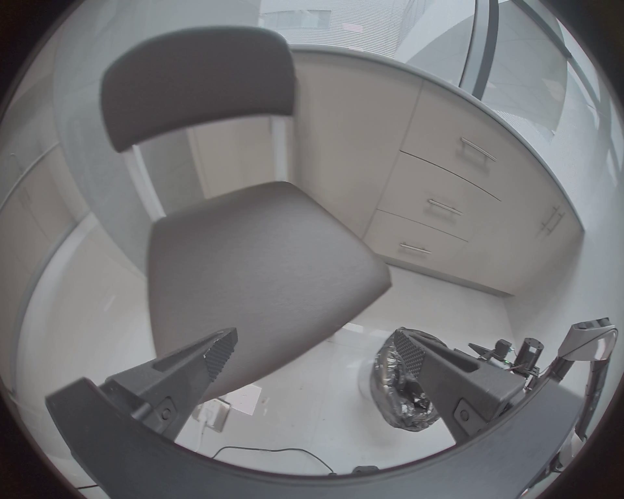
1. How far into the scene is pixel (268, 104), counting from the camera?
279 mm
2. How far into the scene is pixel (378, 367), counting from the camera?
336 mm
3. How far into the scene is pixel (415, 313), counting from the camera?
692 mm
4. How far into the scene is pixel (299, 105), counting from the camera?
397 mm
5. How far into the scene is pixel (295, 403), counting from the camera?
424 mm
